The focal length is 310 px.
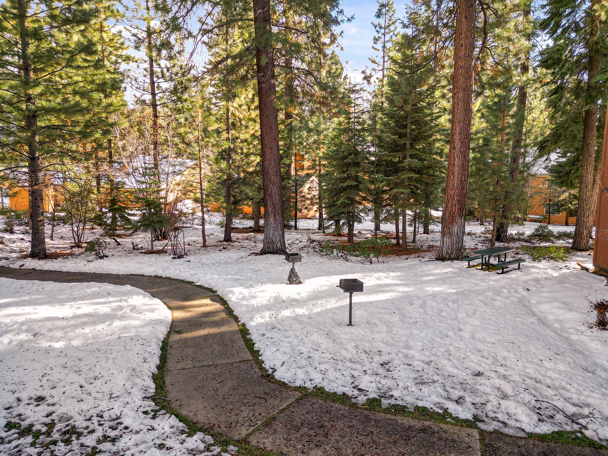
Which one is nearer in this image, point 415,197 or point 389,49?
point 415,197

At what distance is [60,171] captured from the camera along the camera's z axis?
12445 mm

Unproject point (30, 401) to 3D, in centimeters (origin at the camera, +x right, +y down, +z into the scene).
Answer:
(-305, 194, 340)

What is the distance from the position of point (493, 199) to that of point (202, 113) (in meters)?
13.4

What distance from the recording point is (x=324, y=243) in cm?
1418

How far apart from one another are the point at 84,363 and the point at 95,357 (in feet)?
0.51

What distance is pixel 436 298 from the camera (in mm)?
6621

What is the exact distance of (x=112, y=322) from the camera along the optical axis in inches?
211

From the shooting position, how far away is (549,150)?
12.9m

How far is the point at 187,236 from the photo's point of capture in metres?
17.6

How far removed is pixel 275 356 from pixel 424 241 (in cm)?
1324

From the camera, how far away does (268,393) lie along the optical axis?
12.3 feet

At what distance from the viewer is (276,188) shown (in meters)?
11.3

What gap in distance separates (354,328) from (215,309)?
3026 millimetres

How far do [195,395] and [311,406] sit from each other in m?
1.40

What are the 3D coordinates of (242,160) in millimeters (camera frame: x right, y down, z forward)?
(-3074, -3391, 15266)

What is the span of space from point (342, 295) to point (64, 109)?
11.1 metres

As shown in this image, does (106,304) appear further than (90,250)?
No

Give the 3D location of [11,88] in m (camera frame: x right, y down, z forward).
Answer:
(-8.82, -4.21, 9.20)

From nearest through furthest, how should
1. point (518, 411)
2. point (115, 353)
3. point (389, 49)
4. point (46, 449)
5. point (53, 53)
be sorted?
point (46, 449), point (518, 411), point (115, 353), point (53, 53), point (389, 49)

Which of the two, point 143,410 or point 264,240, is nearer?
point 143,410

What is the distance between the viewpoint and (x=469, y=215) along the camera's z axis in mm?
26656

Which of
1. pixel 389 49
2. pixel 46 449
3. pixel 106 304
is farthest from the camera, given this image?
pixel 389 49
